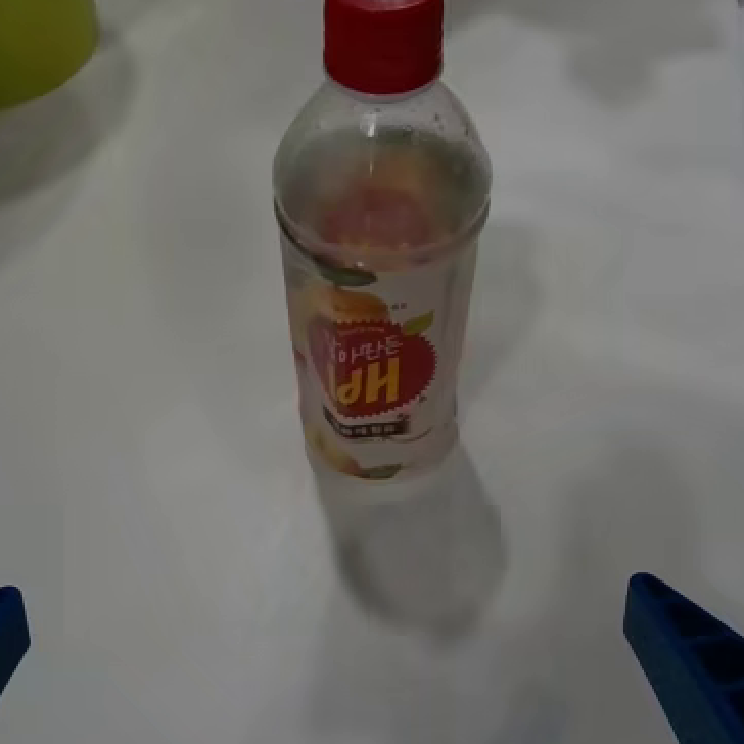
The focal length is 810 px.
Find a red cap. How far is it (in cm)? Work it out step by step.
Location: (381, 21)
Edges: (326, 24), (442, 24)
Span in pixels = 442 - 326 = 116 px
True span ≈ 2.9 cm
Distance from the camera = focal length · true span / span in pixels = 810 · 2.9 / 116 = 20.2 cm
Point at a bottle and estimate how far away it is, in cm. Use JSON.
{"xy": [381, 234], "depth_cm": 22.9}
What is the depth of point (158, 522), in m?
0.342
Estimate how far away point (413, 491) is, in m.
0.347
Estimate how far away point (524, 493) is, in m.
0.345
